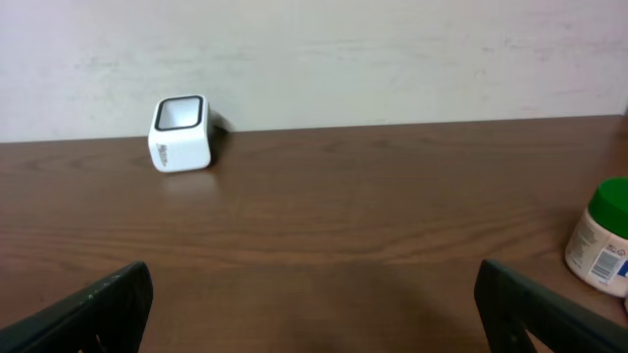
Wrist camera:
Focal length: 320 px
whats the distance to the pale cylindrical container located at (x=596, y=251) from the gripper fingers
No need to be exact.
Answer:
Around 293 millimetres
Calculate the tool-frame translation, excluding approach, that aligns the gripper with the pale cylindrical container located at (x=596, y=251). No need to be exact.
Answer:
237 millimetres right, 96 millimetres down
